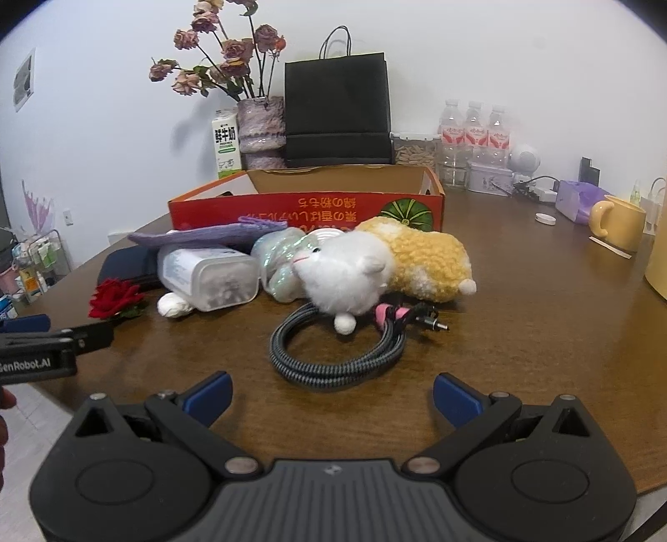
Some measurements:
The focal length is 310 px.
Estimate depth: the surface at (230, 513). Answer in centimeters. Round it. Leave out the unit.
4
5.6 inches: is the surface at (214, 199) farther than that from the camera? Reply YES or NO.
YES
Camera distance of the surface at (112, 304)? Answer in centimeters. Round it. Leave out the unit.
24
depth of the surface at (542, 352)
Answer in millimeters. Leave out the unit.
190
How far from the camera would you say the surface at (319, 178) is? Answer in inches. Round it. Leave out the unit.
20
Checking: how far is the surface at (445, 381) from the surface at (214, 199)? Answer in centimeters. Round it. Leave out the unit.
32
